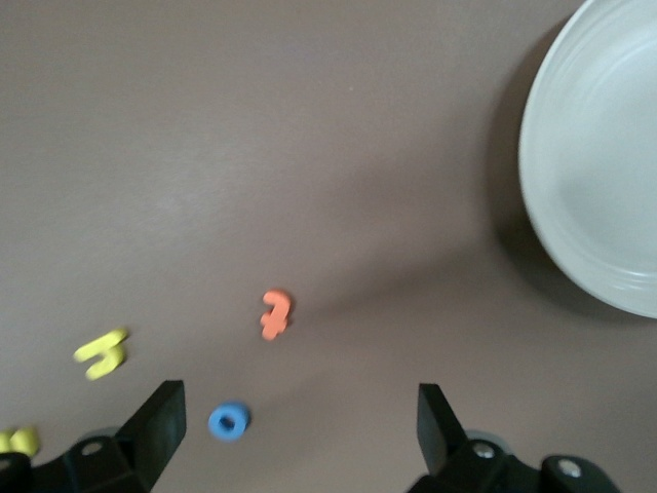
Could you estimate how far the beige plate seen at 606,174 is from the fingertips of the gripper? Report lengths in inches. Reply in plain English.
The distance separating the beige plate seen at 606,174 from the fingertips is 8.3 inches.

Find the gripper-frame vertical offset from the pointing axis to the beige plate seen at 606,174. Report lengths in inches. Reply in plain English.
The up/down move of the end effector in its own frame that lines it up with the beige plate seen at 606,174 is 3.7 inches up.

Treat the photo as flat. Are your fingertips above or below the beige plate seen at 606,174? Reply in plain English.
In the photo, the fingertips are below the beige plate seen at 606,174.

